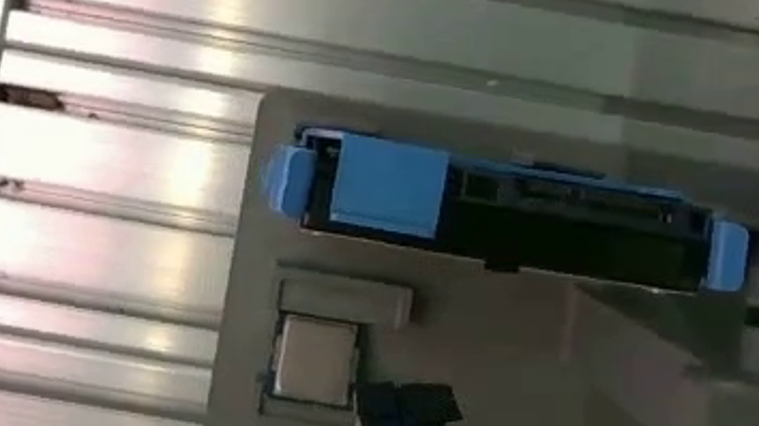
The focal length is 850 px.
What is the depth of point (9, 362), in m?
0.358
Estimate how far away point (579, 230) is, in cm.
21.0
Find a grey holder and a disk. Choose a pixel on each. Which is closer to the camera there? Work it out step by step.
Grey holder: pixel (607, 362), depth ~ 30.4 cm
Disk: pixel (519, 217), depth ~ 20.9 cm
Compare the depths: 20.9 < 30.4
Closer: disk
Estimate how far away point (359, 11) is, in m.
0.367
